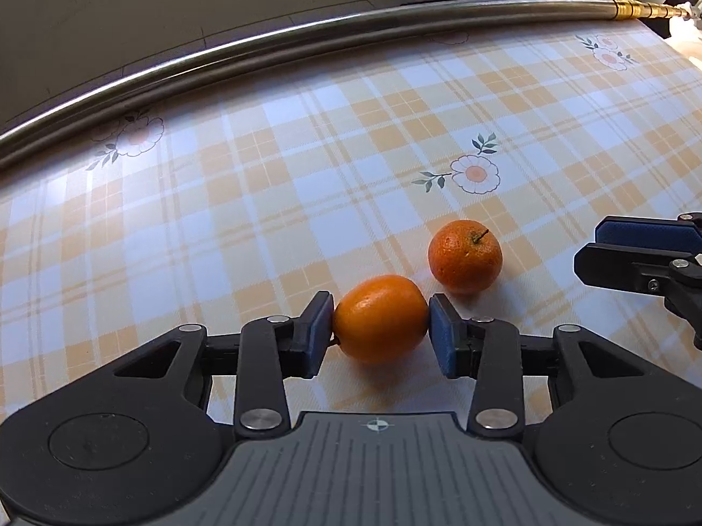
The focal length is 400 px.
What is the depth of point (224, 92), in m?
0.27
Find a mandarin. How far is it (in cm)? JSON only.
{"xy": [381, 319], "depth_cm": 13.2}
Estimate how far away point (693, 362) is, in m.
0.17
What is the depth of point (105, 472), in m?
0.04
